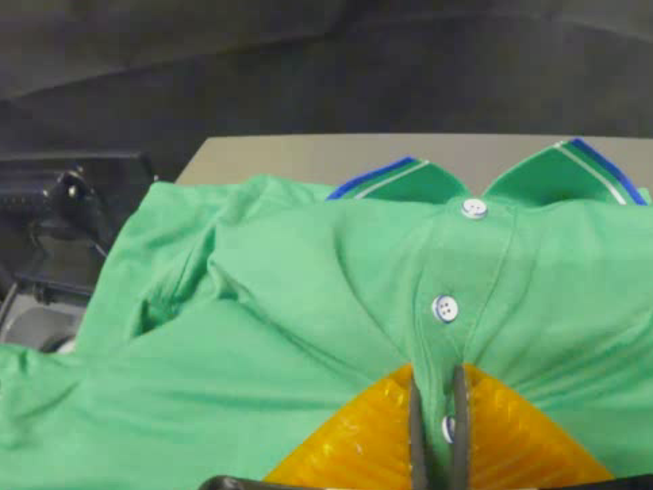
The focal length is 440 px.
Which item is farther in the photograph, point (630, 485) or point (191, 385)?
point (191, 385)

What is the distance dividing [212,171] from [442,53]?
419 mm

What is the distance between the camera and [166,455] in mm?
132

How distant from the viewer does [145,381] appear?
0.153 meters

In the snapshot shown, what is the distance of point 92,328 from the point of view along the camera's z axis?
177mm

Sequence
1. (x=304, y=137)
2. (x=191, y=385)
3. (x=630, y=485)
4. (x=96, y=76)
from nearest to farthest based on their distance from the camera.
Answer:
(x=630, y=485)
(x=191, y=385)
(x=304, y=137)
(x=96, y=76)

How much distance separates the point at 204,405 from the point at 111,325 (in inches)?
2.64

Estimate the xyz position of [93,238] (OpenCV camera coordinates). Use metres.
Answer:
(-0.247, 0.001, 0.407)

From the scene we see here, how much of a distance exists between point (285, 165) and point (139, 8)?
1.578 ft

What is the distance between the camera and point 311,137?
302 mm

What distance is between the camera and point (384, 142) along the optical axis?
28.0 centimetres

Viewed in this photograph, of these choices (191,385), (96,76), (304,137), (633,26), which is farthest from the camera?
(96,76)

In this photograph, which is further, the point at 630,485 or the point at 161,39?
the point at 161,39

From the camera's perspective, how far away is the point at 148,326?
18.0cm

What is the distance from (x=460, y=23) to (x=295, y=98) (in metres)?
0.268

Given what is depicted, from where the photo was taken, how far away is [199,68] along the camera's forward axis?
0.588 m

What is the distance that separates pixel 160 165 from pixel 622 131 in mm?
802

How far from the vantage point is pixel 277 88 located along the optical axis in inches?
23.82

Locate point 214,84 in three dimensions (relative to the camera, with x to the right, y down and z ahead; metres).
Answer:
(-0.184, -0.266, 0.607)

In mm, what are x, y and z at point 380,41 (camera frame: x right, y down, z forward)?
(61, -319, 536)

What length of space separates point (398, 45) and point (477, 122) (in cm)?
18.4

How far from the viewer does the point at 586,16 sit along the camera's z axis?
17.76 inches
